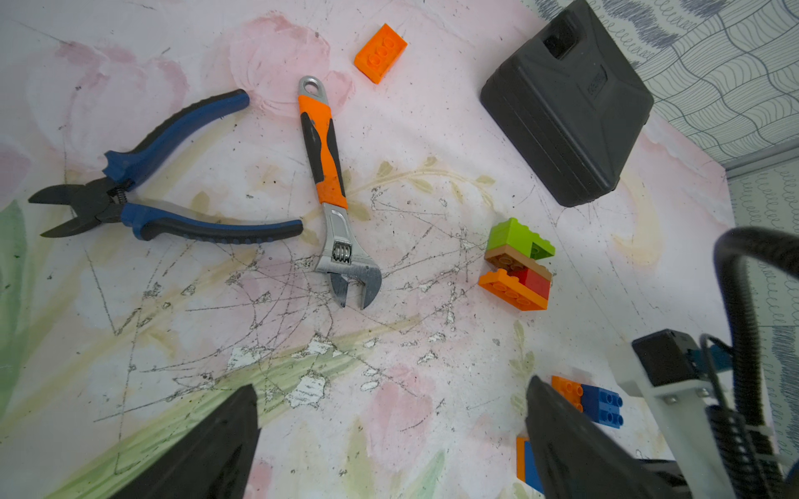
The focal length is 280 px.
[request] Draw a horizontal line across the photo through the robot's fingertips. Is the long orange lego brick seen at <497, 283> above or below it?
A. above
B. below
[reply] A.
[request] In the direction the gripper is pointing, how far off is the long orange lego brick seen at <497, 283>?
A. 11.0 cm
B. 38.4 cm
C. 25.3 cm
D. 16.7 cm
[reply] D.
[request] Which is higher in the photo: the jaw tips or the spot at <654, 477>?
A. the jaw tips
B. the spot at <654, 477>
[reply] A.
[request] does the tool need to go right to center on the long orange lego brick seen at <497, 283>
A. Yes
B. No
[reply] A.
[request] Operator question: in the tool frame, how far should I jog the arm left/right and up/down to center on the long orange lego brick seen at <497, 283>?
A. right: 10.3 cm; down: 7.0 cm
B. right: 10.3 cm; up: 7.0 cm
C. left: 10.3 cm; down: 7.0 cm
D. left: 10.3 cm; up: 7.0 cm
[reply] A.
